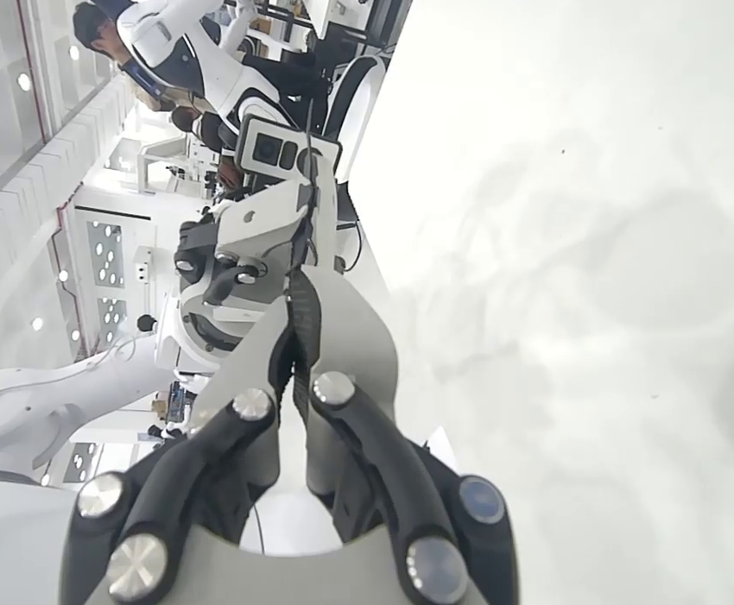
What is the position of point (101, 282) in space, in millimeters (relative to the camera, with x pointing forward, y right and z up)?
(5436, -4136, 318)

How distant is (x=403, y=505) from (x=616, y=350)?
0.179m

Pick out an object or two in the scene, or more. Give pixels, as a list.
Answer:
- zip tie (306,212)

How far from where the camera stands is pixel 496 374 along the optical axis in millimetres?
273

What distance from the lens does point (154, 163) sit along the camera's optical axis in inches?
208.08

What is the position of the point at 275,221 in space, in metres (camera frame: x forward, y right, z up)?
(0.138, -0.033, 0.029)

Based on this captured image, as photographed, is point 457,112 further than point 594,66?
Yes

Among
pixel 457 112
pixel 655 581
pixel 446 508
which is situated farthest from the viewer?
pixel 457 112

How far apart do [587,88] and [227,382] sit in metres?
0.257

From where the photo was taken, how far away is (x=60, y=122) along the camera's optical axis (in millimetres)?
4863

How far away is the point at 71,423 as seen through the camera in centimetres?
47.8

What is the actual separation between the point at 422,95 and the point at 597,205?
25.5cm

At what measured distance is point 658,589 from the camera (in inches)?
7.04

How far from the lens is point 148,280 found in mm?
5580

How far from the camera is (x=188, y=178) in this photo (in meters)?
5.264

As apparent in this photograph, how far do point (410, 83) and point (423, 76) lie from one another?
2.9cm

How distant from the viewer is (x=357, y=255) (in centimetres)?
252.5

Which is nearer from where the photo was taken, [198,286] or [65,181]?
[198,286]
